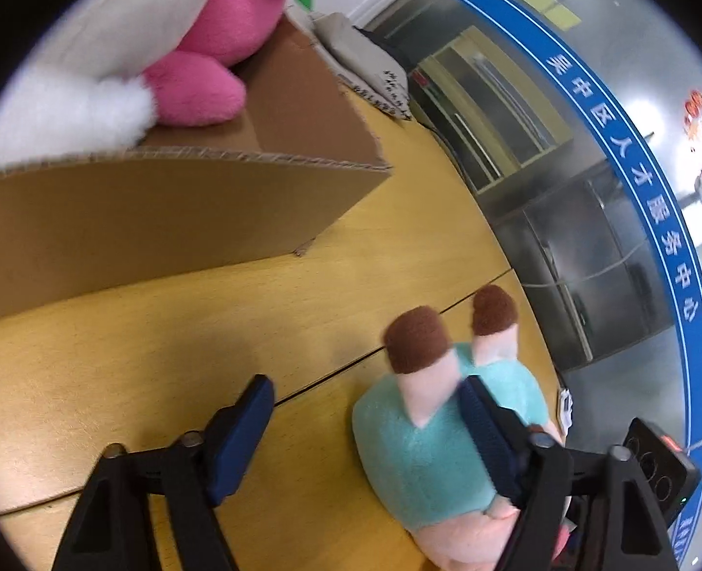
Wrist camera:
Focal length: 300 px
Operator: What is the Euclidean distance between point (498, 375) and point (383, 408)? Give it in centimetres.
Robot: 5.6 cm
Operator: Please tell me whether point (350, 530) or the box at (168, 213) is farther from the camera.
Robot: Point (350, 530)
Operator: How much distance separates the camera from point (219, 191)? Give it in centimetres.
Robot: 8.9 cm
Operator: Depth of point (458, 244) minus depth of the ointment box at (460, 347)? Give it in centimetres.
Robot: Ointment box not found
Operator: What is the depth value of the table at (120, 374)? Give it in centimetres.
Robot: 9.2 cm
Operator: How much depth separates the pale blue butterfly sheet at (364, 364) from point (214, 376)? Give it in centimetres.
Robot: Not found
